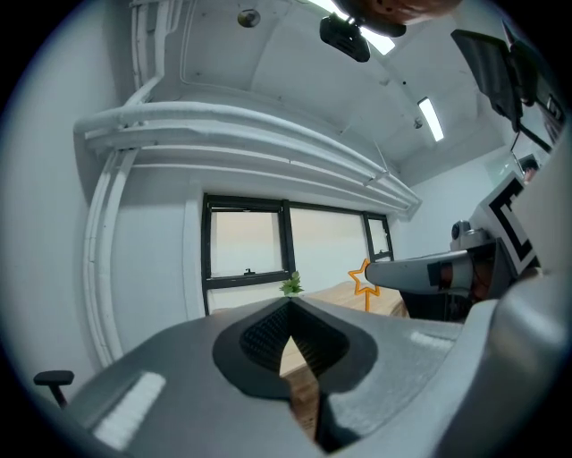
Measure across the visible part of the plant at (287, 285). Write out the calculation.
Physical size ~ 15.3 cm
Edges: (279, 288), (300, 281)
Apparent size = sqrt((300 - 279)**2 + (288 - 281)**2) = 22 px
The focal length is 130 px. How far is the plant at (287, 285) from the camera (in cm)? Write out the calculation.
Depth = focal length * physical size / apparent size = 130 * 15.3 / 22 = 90.4 cm
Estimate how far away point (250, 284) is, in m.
1.234
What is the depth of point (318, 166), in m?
1.280
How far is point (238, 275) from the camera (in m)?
1.246
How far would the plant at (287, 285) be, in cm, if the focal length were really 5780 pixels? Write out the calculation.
Depth = focal length * physical size / apparent size = 5780 * 15.3 / 22 = 4019.7 cm
